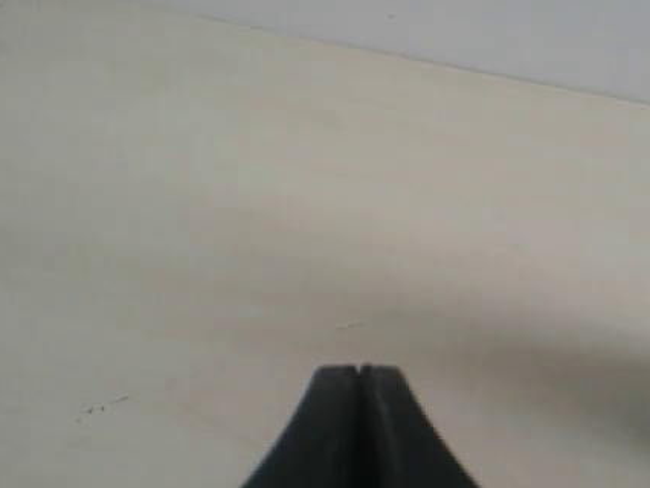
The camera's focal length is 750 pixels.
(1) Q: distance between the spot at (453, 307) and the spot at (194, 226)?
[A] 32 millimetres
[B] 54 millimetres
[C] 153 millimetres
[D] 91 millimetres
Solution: C
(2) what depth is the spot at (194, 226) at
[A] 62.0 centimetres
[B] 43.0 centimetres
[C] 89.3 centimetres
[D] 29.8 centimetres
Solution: B
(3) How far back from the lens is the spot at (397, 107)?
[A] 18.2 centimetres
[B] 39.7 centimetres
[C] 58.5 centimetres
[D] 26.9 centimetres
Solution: C
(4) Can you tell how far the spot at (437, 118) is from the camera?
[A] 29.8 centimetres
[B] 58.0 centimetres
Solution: B
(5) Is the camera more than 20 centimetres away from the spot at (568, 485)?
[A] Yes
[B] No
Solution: A
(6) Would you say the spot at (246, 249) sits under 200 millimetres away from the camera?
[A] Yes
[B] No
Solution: B
